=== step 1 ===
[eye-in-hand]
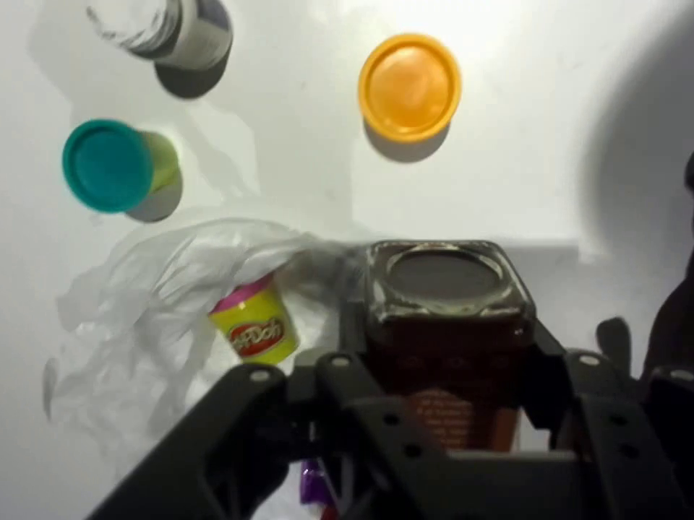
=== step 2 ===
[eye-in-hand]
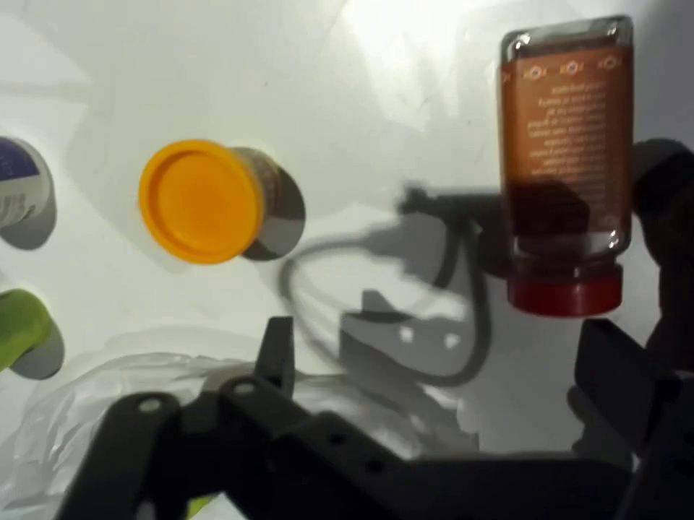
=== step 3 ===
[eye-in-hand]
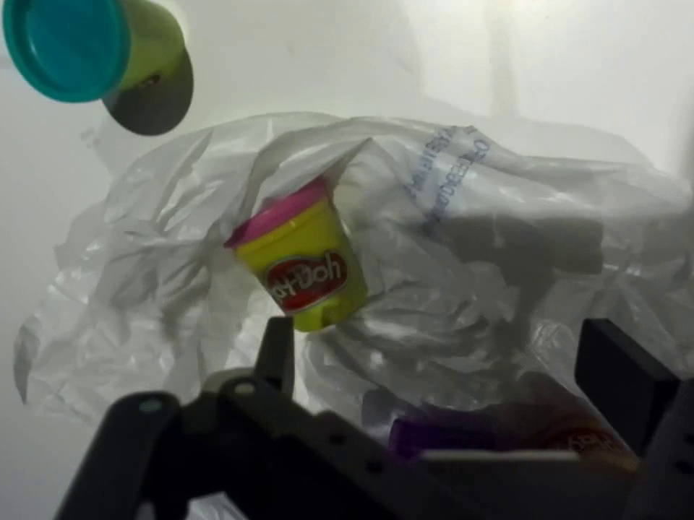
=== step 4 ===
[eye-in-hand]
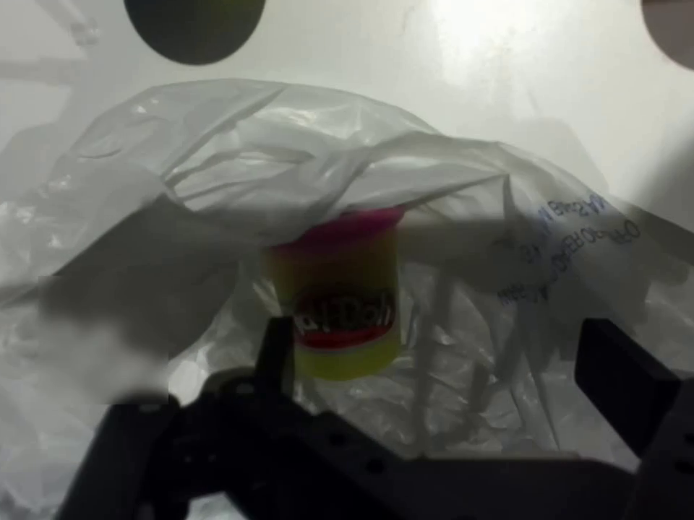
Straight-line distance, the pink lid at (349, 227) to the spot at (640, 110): 11 cm.
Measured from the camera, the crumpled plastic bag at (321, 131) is 16 cm away.
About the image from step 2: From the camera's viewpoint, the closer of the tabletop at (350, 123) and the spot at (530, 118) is the spot at (530, 118).
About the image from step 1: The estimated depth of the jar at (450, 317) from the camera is 14 cm.
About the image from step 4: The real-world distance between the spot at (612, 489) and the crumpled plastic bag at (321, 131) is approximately 12 cm.
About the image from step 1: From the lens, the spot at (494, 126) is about 31 cm away.
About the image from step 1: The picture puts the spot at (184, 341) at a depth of 33 cm.
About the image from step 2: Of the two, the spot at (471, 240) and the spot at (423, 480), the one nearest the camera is the spot at (423, 480).
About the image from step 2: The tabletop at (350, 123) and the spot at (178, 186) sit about 8 cm from each other.
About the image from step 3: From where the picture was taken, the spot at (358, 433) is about 9 cm away.
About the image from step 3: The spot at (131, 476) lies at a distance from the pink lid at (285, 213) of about 13 cm.
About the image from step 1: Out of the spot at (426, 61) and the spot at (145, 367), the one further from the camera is the spot at (145, 367).
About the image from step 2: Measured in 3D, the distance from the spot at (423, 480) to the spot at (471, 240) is 18 cm.
